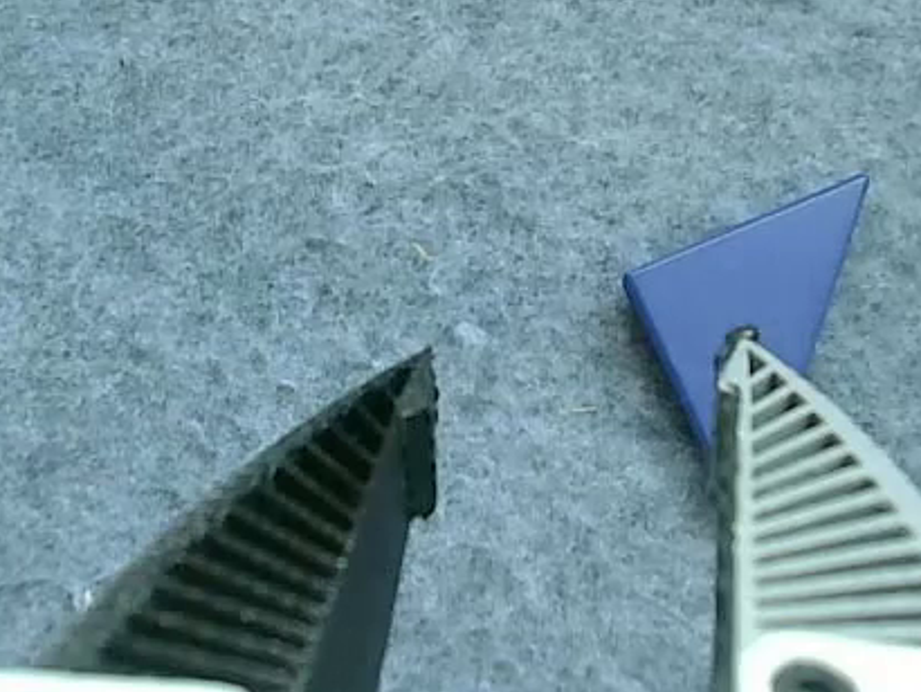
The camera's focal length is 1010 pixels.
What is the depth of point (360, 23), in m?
0.208
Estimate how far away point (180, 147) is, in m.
0.202
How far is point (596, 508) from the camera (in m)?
0.173
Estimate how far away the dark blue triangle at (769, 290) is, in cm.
16.7
